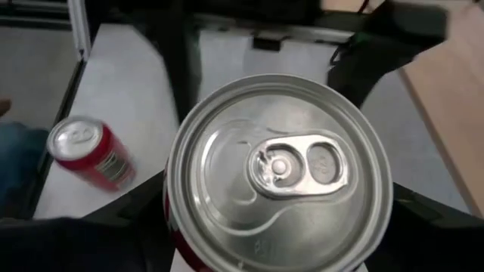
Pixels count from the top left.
[request] If a crop box centered on the silver can at (280, 196) were slid until it was centered on the red aluminium drink can at (86, 149), would it slide left or right?
Options: left | right
[reply] left
[request] Would a gripper moving from the silver can at (280, 196) to the red aluminium drink can at (86, 149) need to go rightward in the frame?
Options: no | yes
[reply] no
